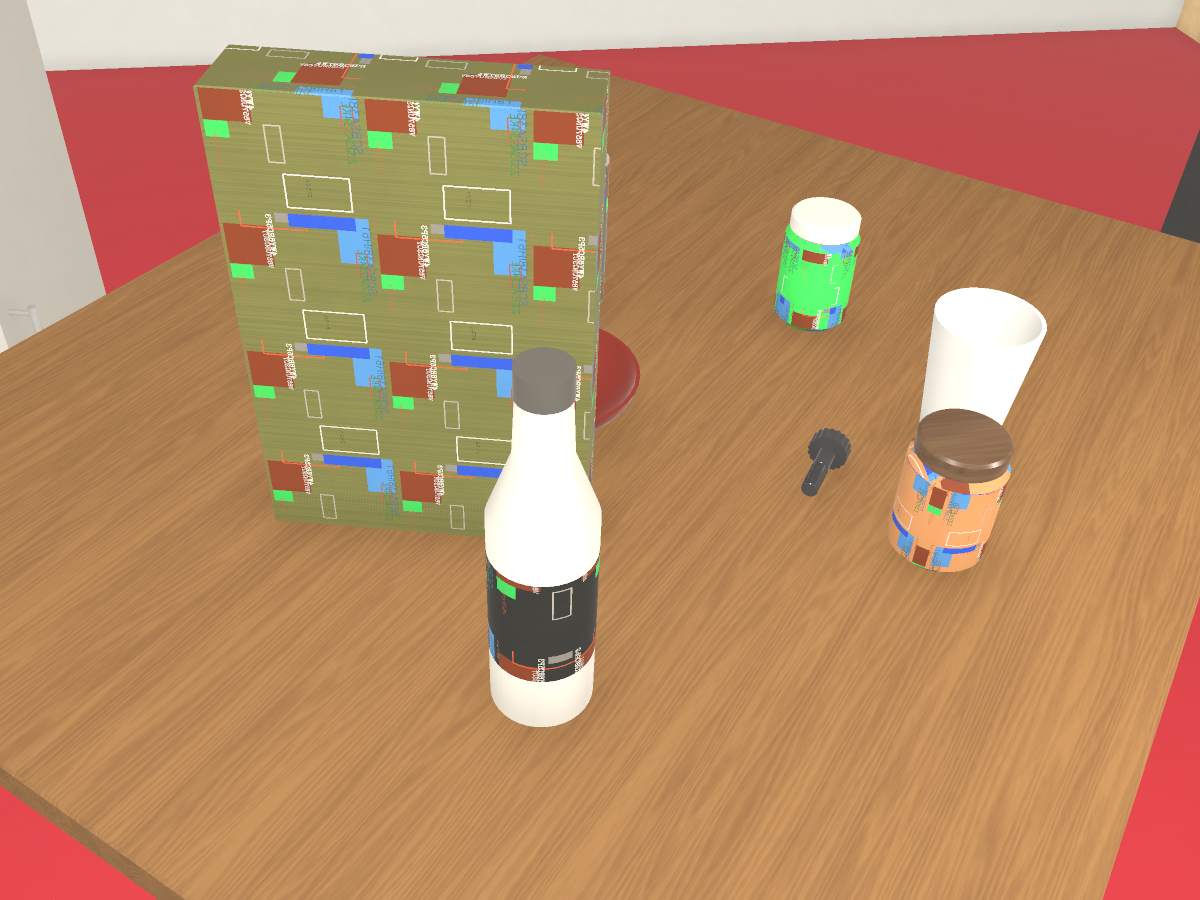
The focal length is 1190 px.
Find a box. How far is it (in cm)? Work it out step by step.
Location: (403, 267)
Edges: (231, 285), (599, 301)
Span in pixels = sqrt((599 - 231)**2 + (301 - 285)**2) = 368 px
True span ~ 20.9 cm
Depth = focal length * true span / span in pixels = 1190 * 20.9 / 368 = 67.6 cm
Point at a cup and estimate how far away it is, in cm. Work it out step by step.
Location: (977, 364)
Edges: (929, 352), (1030, 365)
Span in pixels = sqrt((1030 - 929)**2 + (365 - 352)**2) = 102 px
True span ~ 6.6 cm
Depth = focal length * true span / span in pixels = 1190 * 6.6 / 102 = 77.0 cm
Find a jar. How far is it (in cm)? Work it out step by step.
Location: (817, 263)
Edges: (804, 330), (830, 198)
Span in pixels = sqrt((830 - 804)**2 + (330 - 198)**2) = 135 px
True span ~ 10.8 cm
Depth = focal length * true span / span in pixels = 1190 * 10.8 / 135 = 95.2 cm
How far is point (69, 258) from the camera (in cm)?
167.4
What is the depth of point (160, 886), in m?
0.602
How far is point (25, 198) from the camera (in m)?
1.540
